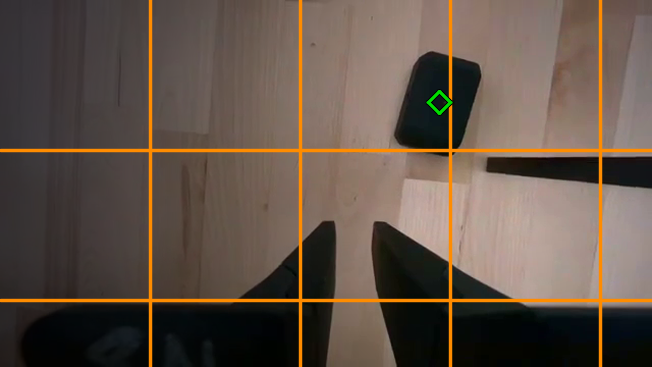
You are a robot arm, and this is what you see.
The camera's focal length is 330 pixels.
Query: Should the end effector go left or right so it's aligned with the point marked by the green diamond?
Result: right
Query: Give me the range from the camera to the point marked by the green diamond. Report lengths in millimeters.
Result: 207
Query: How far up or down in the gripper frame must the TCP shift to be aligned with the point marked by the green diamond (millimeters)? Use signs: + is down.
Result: -31
